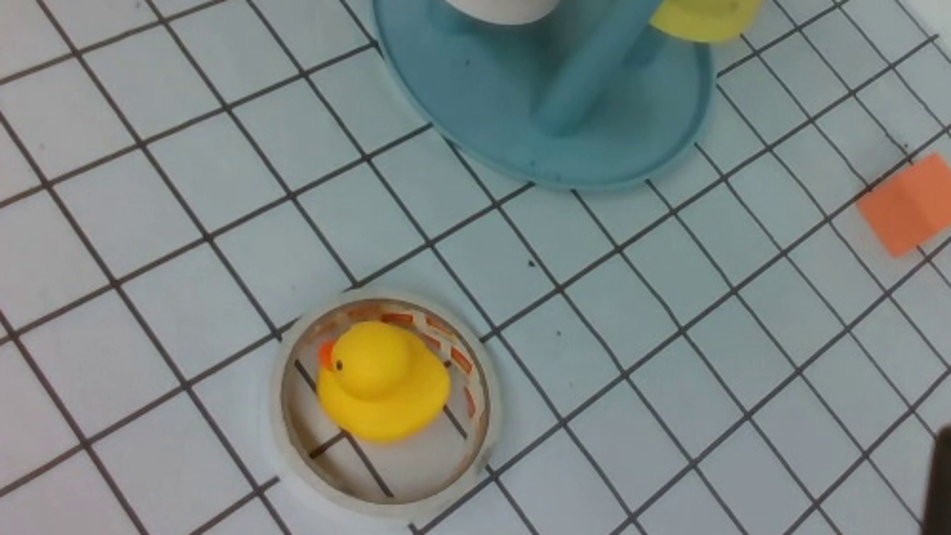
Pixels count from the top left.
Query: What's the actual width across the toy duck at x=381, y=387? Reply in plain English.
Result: The physical width of the toy duck at x=381, y=387 comes out to 44 millimetres.
